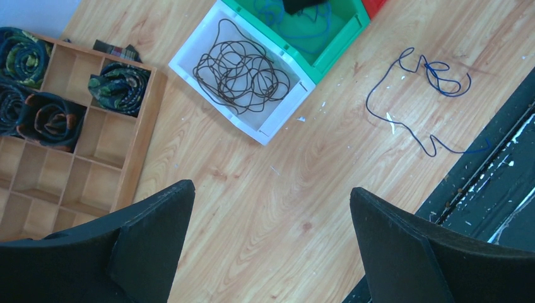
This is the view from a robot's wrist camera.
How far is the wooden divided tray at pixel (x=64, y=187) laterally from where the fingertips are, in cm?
left 33.7
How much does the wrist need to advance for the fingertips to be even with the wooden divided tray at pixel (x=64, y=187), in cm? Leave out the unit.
14.9
